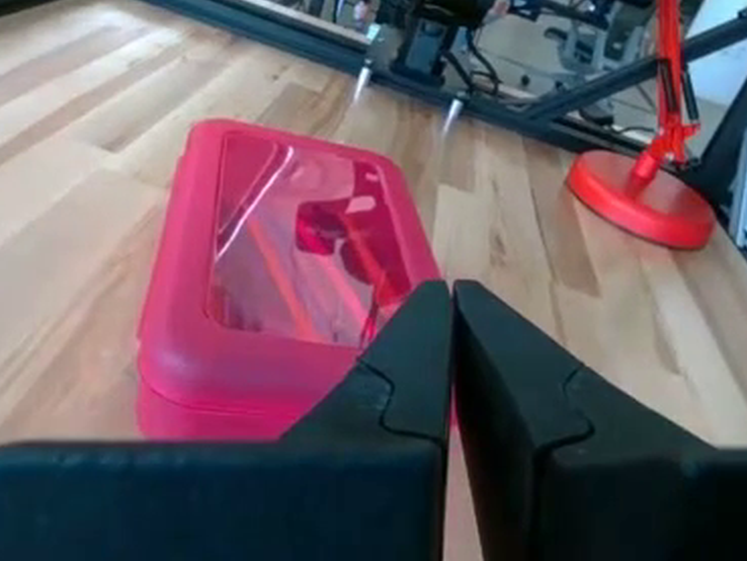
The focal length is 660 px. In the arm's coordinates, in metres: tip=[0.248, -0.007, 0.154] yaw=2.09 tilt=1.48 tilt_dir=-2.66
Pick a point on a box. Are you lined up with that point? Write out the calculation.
Box: pixel (288, 270)
Where the gripper would land if lowered vertically: below the image
Offset right in the image ≈ -0.028 m
Offset up in the image ≈ 0.217 m
Image right, in the arm's axes = (cos(yaw), sin(yaw)) = (cos(2.09), sin(2.09)) = (-0.496, 0.868)
Image up, in the arm's axes = (-sin(yaw), cos(yaw)) = (-0.868, -0.496)
Move = offset right · image right + offset up · image up = -0.028 · (-0.496, 0.868) + 0.217 · (-0.868, -0.496) = (-0.174, -0.132) m
New position = tip + move = (0.248, -0.007) + (-0.174, -0.132) = (0.074, -0.139) m
Distance to move = √((-0.174)² + (-0.132)²) = 0.218 m
Lined up (within 0.02 m)? 0.218 ≥ 0.02, so no
